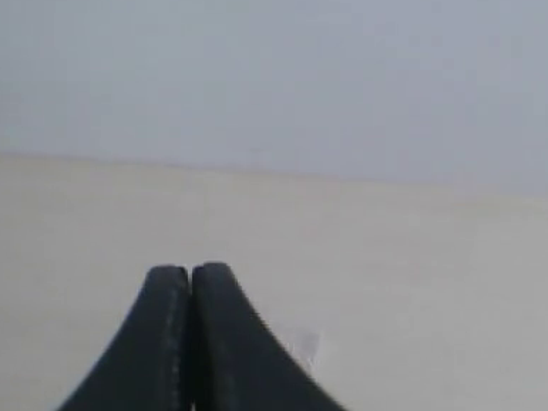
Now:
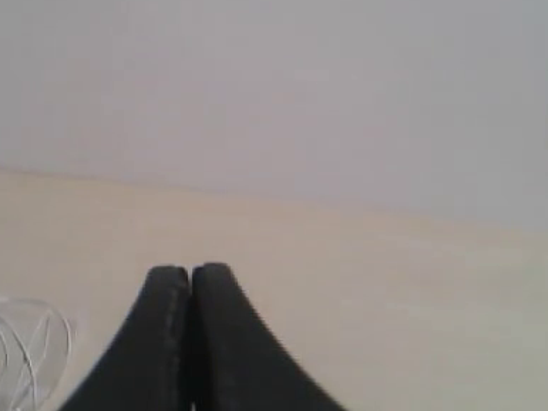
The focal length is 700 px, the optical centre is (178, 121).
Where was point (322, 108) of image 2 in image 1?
[534, 109]
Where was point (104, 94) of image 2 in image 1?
[319, 106]
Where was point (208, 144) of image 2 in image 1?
[420, 141]
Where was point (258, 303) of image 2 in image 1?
[475, 305]
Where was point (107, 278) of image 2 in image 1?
[338, 279]
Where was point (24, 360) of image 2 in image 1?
hidden
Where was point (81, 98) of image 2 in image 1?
[299, 110]
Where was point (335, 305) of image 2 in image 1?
out of view
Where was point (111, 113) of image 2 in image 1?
[326, 120]
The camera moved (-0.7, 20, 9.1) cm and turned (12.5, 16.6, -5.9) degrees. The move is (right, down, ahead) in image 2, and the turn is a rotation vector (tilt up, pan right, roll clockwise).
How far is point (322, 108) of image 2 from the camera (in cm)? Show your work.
In image 1: (534, 109)
Lens distortion: small
Without the rotation = (534, 109) rotated by (-12.5, -16.6, 5.9) degrees = (303, 283)
Parallax in y = 283 - 108 = 175 px
Pixels from centre = 283 - 121 = 162 px
Depth = (focal length × move down - pixels from centre × move ahead) / parallax = (700 × 20 - 162 × 9.1) / 175 = (14000 - 1474.2) / 175 = 12525.8 / 175 = 71.6 cm
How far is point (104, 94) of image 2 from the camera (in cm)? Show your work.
In image 1: (319, 106)
Lens distortion: small
Without the rotation = (319, 106) rotated by (-12.5, -16.6, 5.9) degrees = (107, 265)
Parallax in y = 265 - 94 = 171 px
Pixels from centre = 265 - 121 = 144 px
Depth = (focal length × move down - pixels from centre × move ahead) / parallax = (700 × 20 - 144 × 9.1) / 171 = (14000 - 1310.4) / 171 = 12689.6 / 171 = 74.2 cm
